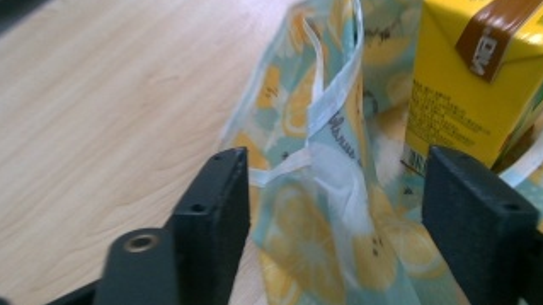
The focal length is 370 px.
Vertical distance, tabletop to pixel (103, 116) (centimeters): 0.0
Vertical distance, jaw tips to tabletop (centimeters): 8.4
